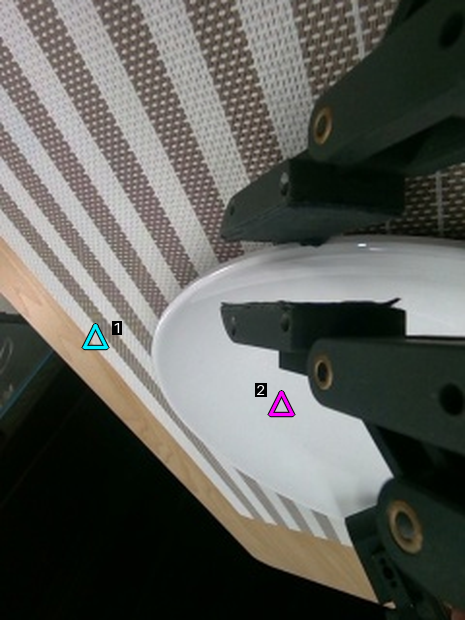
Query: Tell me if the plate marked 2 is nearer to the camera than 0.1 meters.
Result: Nope
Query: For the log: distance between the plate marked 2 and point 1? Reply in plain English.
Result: The distance separating the plate marked 2 and point 1 is roughly 0.104 meters.
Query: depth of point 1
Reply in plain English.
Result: The camera sees point 1 at a depth of 0.226 meters.
